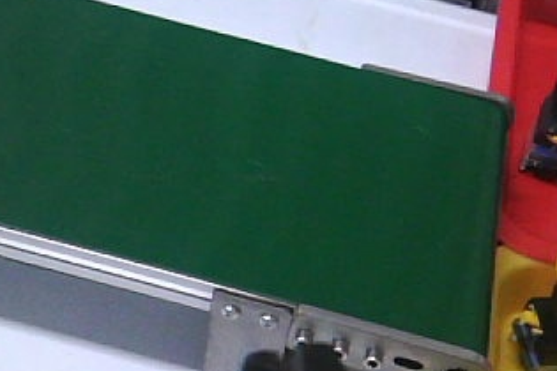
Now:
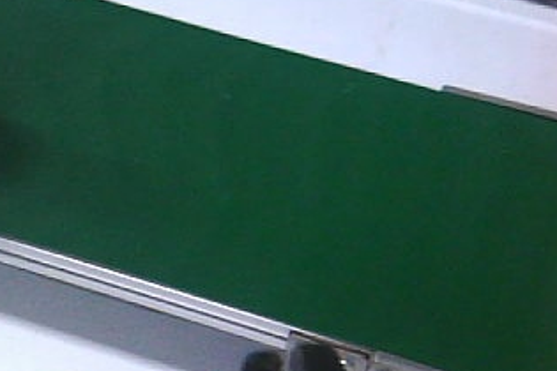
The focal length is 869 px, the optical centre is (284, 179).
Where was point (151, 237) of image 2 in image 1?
[75, 202]
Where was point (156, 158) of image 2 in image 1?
[80, 128]
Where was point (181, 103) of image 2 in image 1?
[105, 77]
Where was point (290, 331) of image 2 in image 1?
[214, 289]
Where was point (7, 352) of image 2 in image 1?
out of view
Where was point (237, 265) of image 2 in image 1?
[163, 228]
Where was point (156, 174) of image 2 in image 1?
[80, 143]
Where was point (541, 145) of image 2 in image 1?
[457, 118]
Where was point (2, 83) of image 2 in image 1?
out of view
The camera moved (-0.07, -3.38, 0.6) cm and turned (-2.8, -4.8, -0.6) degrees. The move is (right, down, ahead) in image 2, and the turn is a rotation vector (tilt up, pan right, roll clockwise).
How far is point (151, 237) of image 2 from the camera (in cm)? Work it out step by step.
Match in image 1: (75, 202)
Lens distortion: small
Corrected for the turn = (75, 202) rotated by (2.8, 4.8, 0.6) degrees = (151, 158)
Disparity in y = 158 - 237 = -79 px
Pixels from centre = 158 - 179 = -21 px
Depth = (focal length × move down - pixels from centre × move ahead) / disparity = (869 × (-3.38) - (-21) × 0.6) / (-79) = (-2937.22 - (-12.6)) / (-79) = -2924.62 / (-79) = 37.0 cm
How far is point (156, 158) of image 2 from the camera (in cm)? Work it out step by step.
Match in image 1: (80, 128)
Lens distortion: small
Corrected for the turn = (80, 128) rotated by (2.8, 4.8, 0.6) degrees = (156, 85)
Disparity in y = 85 - 158 = -73 px
Pixels from centre = 85 - 179 = -94 px
Depth = (focal length × move down - pixels from centre × move ahead) / disparity = (869 × (-3.38) - (-94) × 0.6) / (-73) = (-2937.22 - (-56.4)) / (-73) = -2880.82 / (-73) = 39.5 cm
